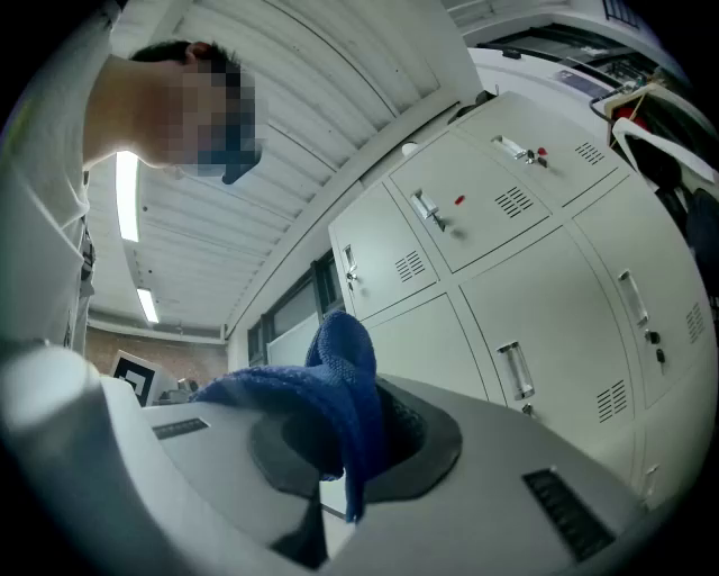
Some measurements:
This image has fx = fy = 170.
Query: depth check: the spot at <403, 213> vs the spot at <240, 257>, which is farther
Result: The spot at <240, 257>
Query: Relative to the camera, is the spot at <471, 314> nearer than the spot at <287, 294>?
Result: Yes
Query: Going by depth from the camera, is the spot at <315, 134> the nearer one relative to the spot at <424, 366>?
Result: No
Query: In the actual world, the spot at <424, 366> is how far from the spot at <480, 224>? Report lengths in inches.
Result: 13 in
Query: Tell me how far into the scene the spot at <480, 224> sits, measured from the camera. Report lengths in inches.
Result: 13 in
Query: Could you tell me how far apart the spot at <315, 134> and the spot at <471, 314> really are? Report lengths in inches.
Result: 64 in
